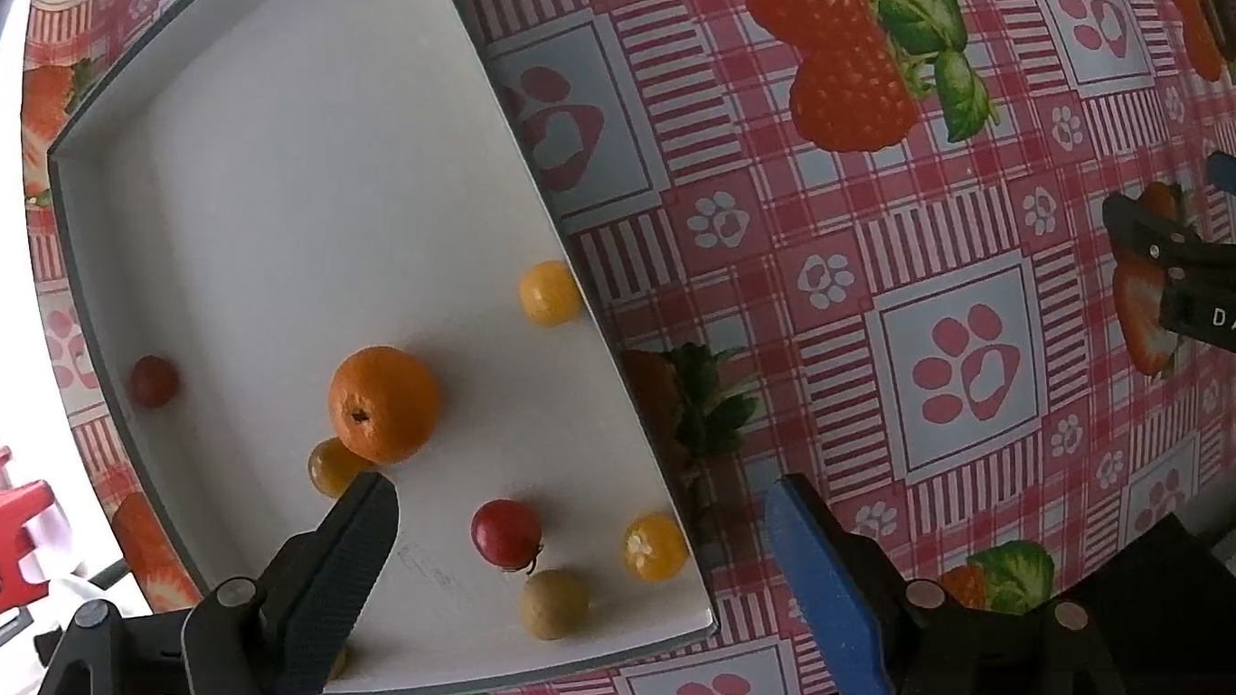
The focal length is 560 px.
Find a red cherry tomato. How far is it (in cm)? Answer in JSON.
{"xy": [506, 530], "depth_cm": 18.2}
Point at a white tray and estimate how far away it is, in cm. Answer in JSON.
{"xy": [286, 145], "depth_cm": 19.1}
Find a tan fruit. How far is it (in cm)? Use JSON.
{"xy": [552, 604], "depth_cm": 18.2}
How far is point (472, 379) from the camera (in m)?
0.194
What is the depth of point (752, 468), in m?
0.190
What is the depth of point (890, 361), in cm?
17.8
